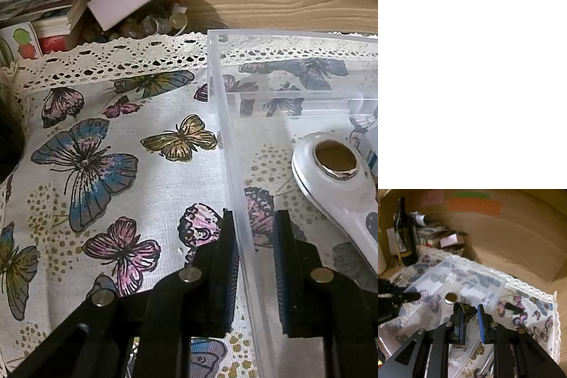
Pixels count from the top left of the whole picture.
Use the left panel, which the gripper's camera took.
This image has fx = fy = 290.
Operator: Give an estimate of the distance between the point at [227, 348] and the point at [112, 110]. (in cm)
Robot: 19.9 cm
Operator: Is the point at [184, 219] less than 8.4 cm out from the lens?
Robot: no
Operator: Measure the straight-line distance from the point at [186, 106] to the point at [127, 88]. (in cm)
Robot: 5.7 cm
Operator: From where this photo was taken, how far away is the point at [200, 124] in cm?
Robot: 23.0 cm
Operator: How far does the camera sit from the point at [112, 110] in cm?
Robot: 23.6 cm
